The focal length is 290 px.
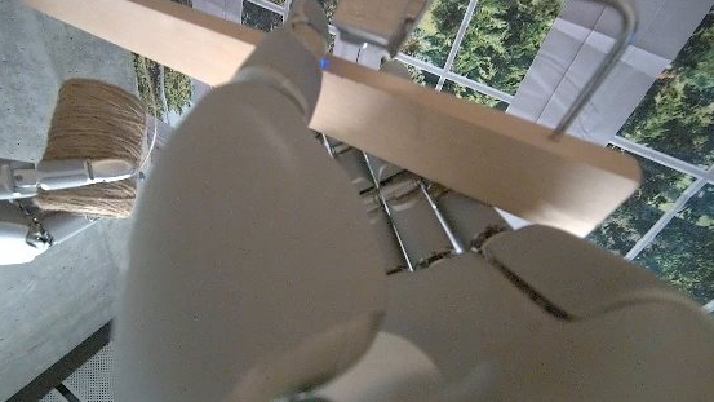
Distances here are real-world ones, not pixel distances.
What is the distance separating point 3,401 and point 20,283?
17.85 inches

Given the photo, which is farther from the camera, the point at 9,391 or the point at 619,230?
the point at 9,391

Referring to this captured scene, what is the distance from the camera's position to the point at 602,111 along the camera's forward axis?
0.460 m

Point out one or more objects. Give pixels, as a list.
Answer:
- thread spool (96, 148)
- hanger (451, 123)

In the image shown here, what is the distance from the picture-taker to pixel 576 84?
18.06 inches

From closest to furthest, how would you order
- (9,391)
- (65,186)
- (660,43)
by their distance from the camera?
1. (65,186)
2. (660,43)
3. (9,391)

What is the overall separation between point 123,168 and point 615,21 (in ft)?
2.023

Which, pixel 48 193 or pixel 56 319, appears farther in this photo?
pixel 56 319

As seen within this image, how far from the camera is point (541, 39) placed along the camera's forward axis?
451 millimetres

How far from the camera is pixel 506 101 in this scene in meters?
0.497

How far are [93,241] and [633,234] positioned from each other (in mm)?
1504

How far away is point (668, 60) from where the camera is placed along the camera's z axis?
16.39 inches

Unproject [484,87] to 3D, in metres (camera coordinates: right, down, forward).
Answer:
(0.214, -0.177, 0.500)

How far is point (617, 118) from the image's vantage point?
456 millimetres

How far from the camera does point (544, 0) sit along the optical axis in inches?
17.03

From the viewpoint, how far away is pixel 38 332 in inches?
37.02

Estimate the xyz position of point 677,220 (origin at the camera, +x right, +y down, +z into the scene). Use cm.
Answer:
(49.1, 2.7, 47.7)
